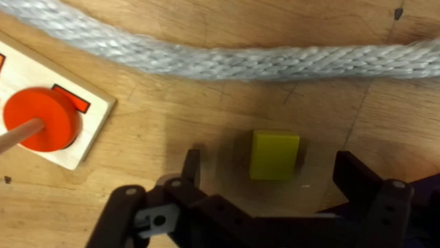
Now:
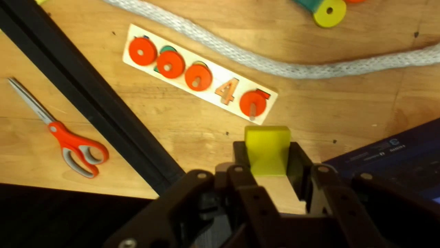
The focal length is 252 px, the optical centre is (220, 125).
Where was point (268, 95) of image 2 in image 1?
[86, 103]
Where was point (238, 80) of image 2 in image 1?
[3, 58]
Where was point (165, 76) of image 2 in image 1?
out of view
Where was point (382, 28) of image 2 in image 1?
out of view
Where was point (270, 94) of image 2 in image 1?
[89, 102]
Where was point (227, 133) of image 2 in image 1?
[10, 179]
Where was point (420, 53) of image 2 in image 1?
[407, 50]
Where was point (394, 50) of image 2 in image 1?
[354, 40]
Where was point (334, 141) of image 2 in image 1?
hidden
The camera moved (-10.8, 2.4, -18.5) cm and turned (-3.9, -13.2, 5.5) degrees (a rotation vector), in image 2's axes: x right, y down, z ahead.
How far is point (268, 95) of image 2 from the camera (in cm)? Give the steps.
Match in image 1: (86, 103)
Lens distortion: small
Without the rotation = (86, 103) rotated by (3.9, 13.2, -5.5) degrees = (151, 98)
Parallax in x = 151 - 268 = -117 px
Pixels from centre = 151 - 220 = -69 px
Depth = (focal length · move right - pixels from centre · move ahead) / parallax = (252 · (-10.8) - (-69) · (-18.5)) / (-117) = (-2721.6 - 1276.5) / (-117) = -3998.1 / (-117) = 34.2 cm
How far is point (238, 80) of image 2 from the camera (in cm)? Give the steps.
Match in image 1: (3, 58)
Lens distortion: small
Without the rotation = (3, 58) rotated by (3.9, 13.2, -5.5) degrees = (81, 67)
Parallax in x = 81 - 238 = -157 px
Pixels from centre = 81 - 220 = -139 px
Depth = (focal length · move right - pixels from centre · move ahead) / parallax = (252 · (-10.8) - (-139) · (-18.5)) / (-157) = (-2721.6 - 2571.5) / (-157) = -5293.1 / (-157) = 33.7 cm
